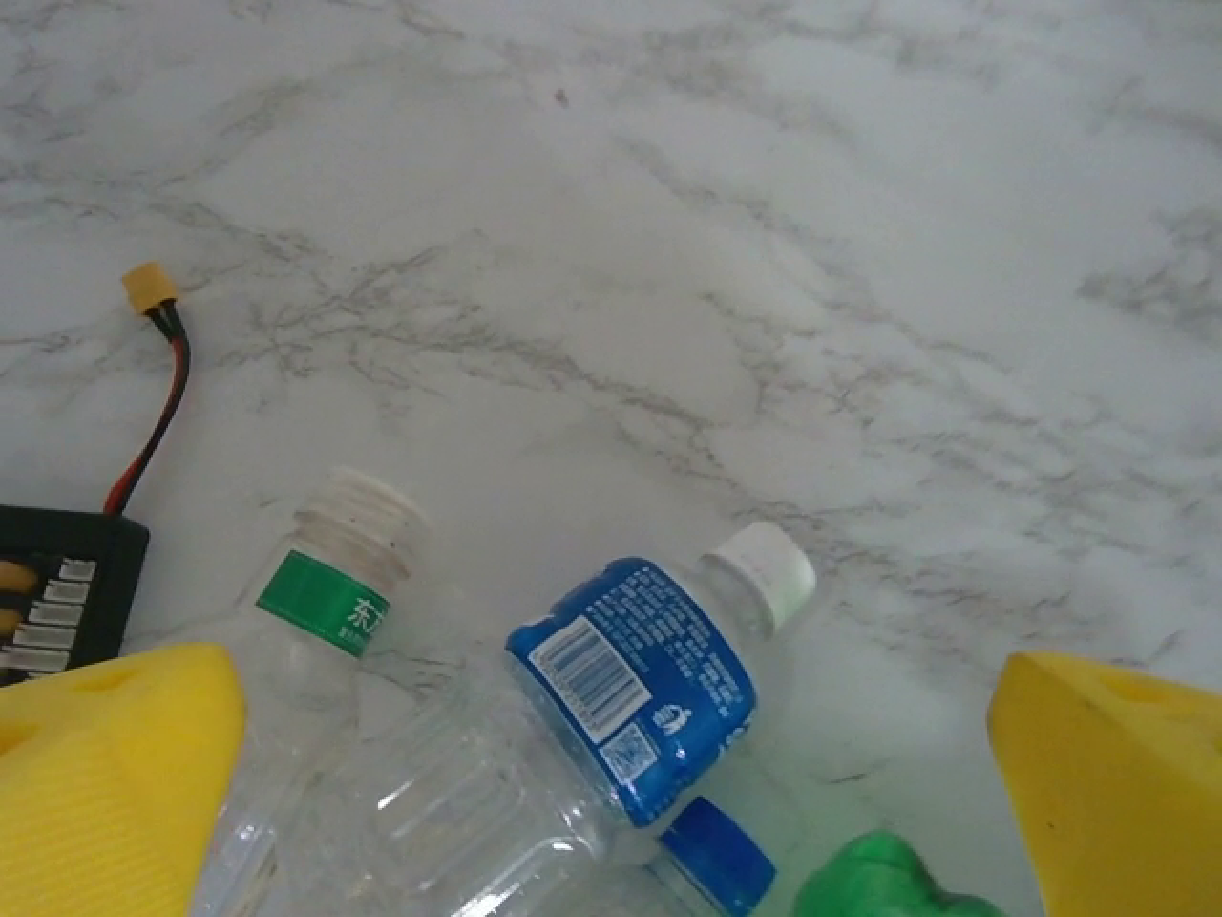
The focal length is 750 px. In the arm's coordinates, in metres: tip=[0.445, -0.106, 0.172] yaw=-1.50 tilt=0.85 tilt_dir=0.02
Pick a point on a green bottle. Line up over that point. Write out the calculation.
Green bottle: at (888, 883)
Where the gripper would land: (591, 700)
Error right in the image ~ 0.079 m
Error up in the image ~ -0.045 m
Image right, in the arm's axes = (cos(yaw), sin(yaw)) = (cos(-1.50), sin(-1.50)) = (0.071, -0.997)
Image up, in the arm's axes = (-sin(yaw), cos(yaw)) = (0.997, 0.071)
Move = error right * image right + error up * image up = 0.079 * (0.071, -0.997) + (-0.045) * (0.997, 0.071) = (-0.039, -0.082) m
New position = tip + move = (0.445, -0.106) + (-0.039, -0.082) = (0.406, -0.188) m
Length of the move = sqrt((-0.039)**2 + (-0.082)**2) = 0.091 m
Lined up to begin with (within 0.02 m)? 0.091 >= 0.02, so no
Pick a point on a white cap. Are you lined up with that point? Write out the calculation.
White cap: at (764, 570)
Where the gripper would land: (591, 700)
Error right in the image ~ 0.052 m
Error up in the image ~ 0.038 m
Image right, in the arm's axes = (cos(yaw), sin(yaw)) = (cos(-1.50), sin(-1.50)) = (0.071, -0.997)
Image up, in the arm's axes = (-sin(yaw), cos(yaw)) = (0.997, 0.071)
Move = error right * image right + error up * image up = 0.052 * (0.071, -0.997) + 0.038 * (0.997, 0.071) = (0.042, -0.049) m
New position = tip + move = (0.445, -0.106) + (0.042, -0.049) = (0.487, -0.155) m
Length of the move = sqrt(0.042**2 + (-0.049)**2) = 0.065 m
Lined up (within 0.02 m)? 0.065 >= 0.02, so no
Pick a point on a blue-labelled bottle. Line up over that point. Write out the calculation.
Blue-labelled bottle: at (640, 669)
Where the gripper would land: (591, 700)
Error right in the image ~ 0.013 m
Error up in the image ~ 0.007 m
Image right, in the arm's axes = (cos(yaw), sin(yaw)) = (cos(-1.50), sin(-1.50)) = (0.071, -0.997)
Image up, in the arm's axes = (-sin(yaw), cos(yaw)) = (0.997, 0.071)
Move = error right * image right + error up * image up = 0.013 * (0.071, -0.997) + 0.007 * (0.997, 0.071) = (0.008, -0.012) m
New position = tip + move = (0.445, -0.106) + (0.008, -0.012) = (0.453, -0.118) m
Length of the move = sqrt(0.008**2 + (-0.012)**2) = 0.014 m
Lined up to begin with (within 0.02 m)? 0.014 < 0.02, so yes
